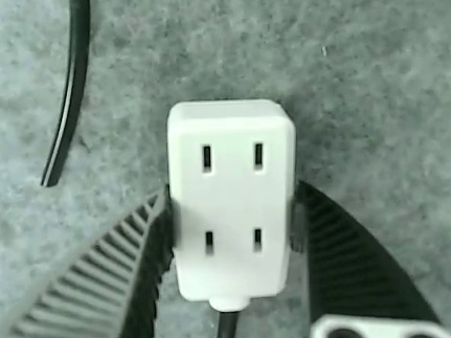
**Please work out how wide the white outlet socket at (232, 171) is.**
Around 2.6 centimeters across.

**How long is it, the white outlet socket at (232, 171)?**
5.1 centimeters, roughly.

